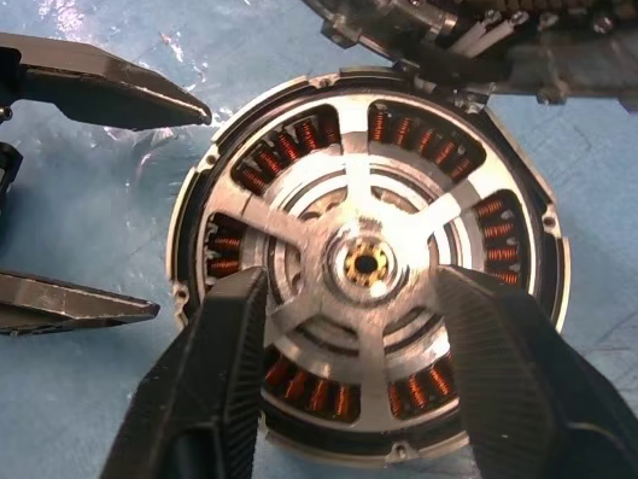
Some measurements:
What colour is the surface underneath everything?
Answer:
Blue
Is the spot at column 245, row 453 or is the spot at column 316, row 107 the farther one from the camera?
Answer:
The spot at column 316, row 107
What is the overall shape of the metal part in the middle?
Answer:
Round, like a wheel
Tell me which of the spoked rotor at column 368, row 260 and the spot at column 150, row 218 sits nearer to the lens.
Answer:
The spoked rotor at column 368, row 260
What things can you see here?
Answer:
A motor part with wire coils, dark gripper fingers, pointed metal jaws, and some machinery at the top
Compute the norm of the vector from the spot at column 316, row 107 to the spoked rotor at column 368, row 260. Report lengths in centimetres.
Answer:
Around 4.3 cm
